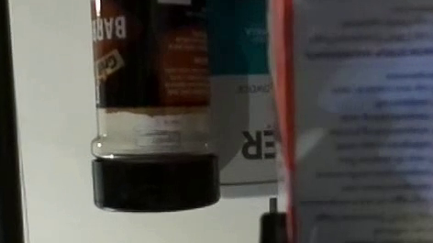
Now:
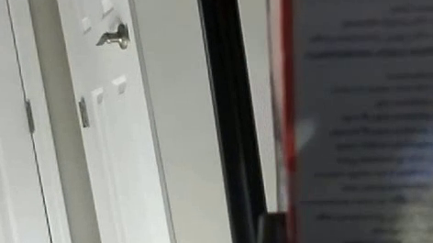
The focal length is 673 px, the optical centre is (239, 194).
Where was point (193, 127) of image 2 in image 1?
[52, 93]
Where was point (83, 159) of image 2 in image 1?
out of view
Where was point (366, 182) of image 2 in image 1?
moved
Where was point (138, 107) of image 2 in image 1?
out of view
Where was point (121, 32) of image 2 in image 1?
out of view
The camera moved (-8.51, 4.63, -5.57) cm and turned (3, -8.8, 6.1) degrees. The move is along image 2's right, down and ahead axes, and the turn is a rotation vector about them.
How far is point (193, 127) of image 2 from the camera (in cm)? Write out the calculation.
Same point in image 1: (52, 93)
Lens distortion: small
With the camera's turn undone = (52, 93) rotated by (-3, 8.8, -6.1) degrees = (153, 146)
Shift in x = 153 − 193 = -40 px
Pixels from centre = 153 − 239 = -86 px
Depth = (focal length × move right − pixels from centre × move ahead) ÷ shift = (673 × (-8.51) − (-86) × (-5.57)) ÷ (-40) = (-5727.23 − 479.02) ÷ (-40) = -6206.25 ÷ (-40) = 155.2 cm
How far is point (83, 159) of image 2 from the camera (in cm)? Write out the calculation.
Same point in image 1: out of view, so can't triangulate
Estimated depth ≈ 239.4 cm
